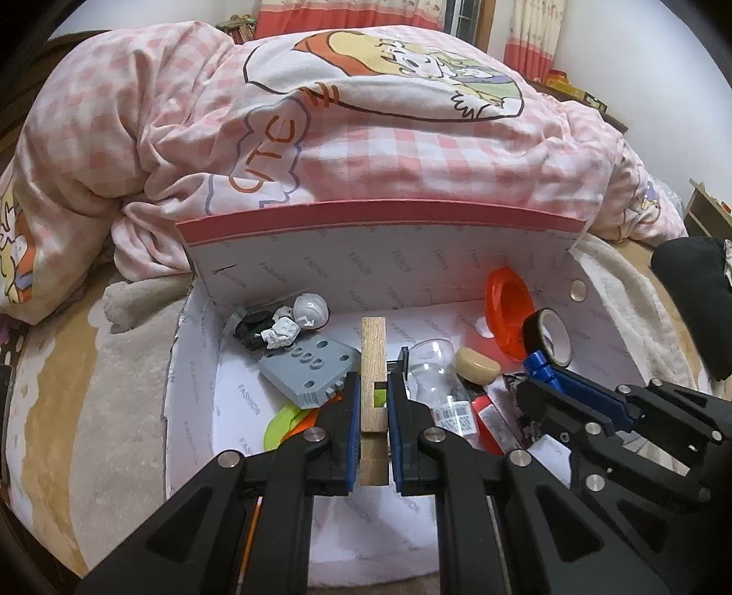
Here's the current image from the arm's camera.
1. How far does point (268, 213) sit from point (176, 412)?
a: 14.4 in
b: 7.8 in
c: 4.2 in
d: 26.7 in
c
2. Is it the case that point (479, 365) is closer to the camera than point (358, 401)?
a: No
b: Yes
a
3. Give me the depth of point (244, 97).
a: 6.5 in
b: 3.7 in
a
4. Compute the norm of the vector from point (479, 365) to point (244, 97).
a: 10.5 in
b: 7.0 in
c: 23.6 in
d: 15.7 in
a
5. what is distance between point (150, 170) and point (307, 417)
a: 9.6 in
b: 17.6 in
a
6. Depth estimate for point (176, 412), please.
a: 4.0 in
b: 2.8 in
a
7. Tell me which of point (307, 417) and point (150, 170) sits nearer to the lens.
a: point (307, 417)
b: point (150, 170)
a
8. From this vantage point, how far off is point (268, 213)?
a: 3.2 in
b: 7.7 in
c: 11.9 in
d: 4.9 in
d
